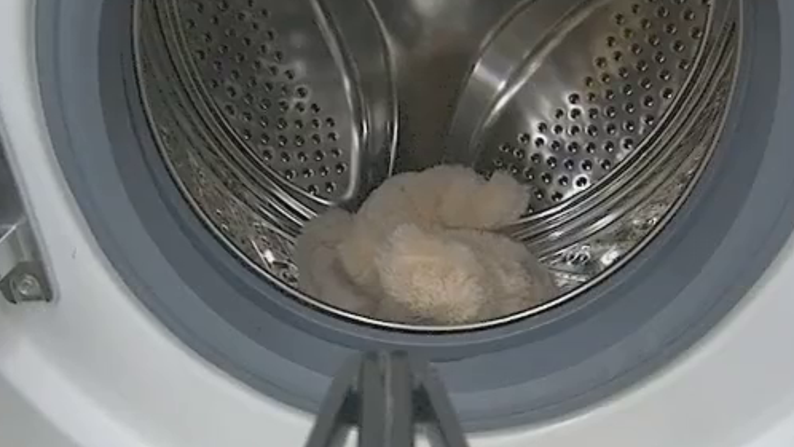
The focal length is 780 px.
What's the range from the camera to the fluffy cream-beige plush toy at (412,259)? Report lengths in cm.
49.1cm

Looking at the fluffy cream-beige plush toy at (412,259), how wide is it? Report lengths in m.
0.148m

